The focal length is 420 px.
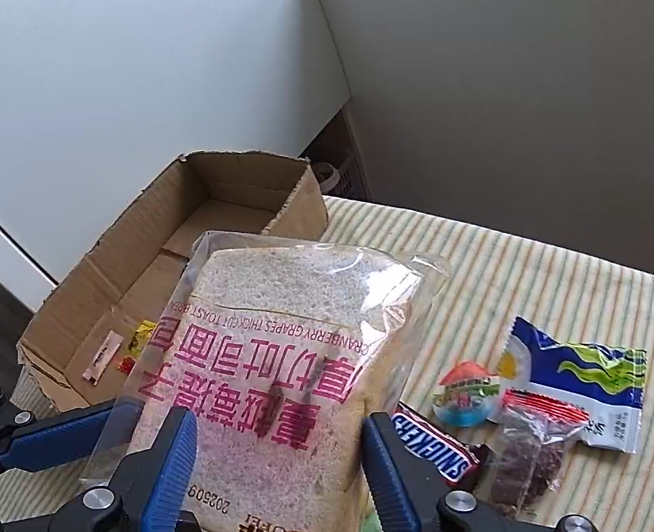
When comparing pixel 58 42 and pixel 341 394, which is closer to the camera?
pixel 341 394

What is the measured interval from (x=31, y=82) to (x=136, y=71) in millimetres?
128

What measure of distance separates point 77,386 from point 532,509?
14.08 inches

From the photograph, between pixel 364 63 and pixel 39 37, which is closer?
pixel 39 37

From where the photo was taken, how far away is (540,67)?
1.764ft

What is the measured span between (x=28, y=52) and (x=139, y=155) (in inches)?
7.24

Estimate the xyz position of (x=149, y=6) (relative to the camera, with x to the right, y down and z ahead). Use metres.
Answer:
(-0.192, -0.311, 0.389)

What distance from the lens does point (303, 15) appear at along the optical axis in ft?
2.017

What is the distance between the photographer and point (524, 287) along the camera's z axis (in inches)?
10.65

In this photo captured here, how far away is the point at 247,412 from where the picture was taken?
4.34 inches

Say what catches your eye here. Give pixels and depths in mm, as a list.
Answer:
- round snack (466, 404): 214 mm

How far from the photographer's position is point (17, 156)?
1.023 feet

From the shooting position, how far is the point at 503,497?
17.4 centimetres

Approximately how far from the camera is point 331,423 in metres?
0.105

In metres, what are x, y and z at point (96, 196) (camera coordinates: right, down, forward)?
(-0.247, -0.082, 0.402)

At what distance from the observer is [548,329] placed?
0.246 metres

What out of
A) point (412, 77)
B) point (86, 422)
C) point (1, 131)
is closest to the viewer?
point (86, 422)

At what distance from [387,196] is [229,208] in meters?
0.598
